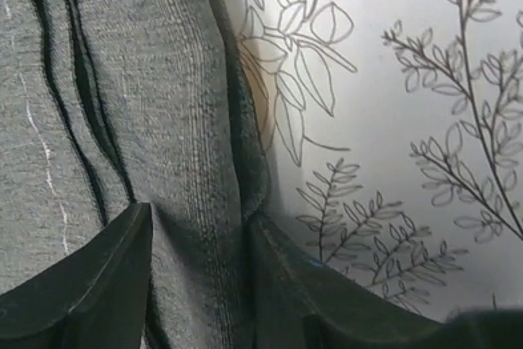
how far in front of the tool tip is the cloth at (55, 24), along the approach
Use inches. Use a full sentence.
The remaining forward travel before the fingers are even with the cloth at (55, 24) is 1.8 inches.

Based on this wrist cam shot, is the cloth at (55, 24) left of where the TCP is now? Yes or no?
yes

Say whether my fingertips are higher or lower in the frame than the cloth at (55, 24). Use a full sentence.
The fingertips are lower in the frame.

